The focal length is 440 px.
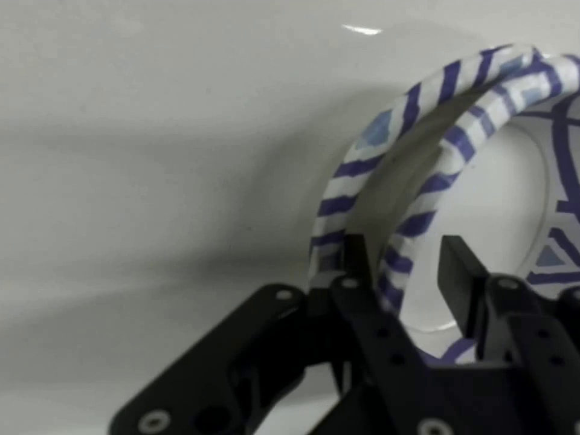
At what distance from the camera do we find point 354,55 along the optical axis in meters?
0.169

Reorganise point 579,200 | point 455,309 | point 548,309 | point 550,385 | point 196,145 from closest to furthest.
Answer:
1. point 550,385
2. point 548,309
3. point 455,309
4. point 196,145
5. point 579,200

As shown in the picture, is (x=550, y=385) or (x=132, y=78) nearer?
(x=550, y=385)

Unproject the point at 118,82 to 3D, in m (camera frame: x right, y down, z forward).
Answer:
(-0.057, -0.045, 0.153)

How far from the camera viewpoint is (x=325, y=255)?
149 millimetres

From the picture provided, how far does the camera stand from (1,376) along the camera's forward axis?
195 mm

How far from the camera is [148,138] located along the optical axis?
0.538 ft

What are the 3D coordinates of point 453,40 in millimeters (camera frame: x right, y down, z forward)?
(66, -72, 176)

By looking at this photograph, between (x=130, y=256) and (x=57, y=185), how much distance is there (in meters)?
0.038

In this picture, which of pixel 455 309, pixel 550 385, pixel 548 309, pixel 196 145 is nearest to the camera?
pixel 550 385

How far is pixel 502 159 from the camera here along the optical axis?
0.195 meters

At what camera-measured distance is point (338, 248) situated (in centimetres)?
14.9

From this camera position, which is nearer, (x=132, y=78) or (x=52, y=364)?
(x=132, y=78)

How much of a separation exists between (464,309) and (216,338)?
0.262ft

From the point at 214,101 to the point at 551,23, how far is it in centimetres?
14.6

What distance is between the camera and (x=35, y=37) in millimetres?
141

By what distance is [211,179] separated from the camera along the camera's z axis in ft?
0.582

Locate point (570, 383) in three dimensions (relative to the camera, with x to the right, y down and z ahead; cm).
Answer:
(5.1, 3.0, 7.7)

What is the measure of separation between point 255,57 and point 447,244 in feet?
0.316

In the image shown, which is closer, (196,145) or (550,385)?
(550,385)

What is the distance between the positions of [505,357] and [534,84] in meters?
0.078

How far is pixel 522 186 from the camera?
20.2 cm
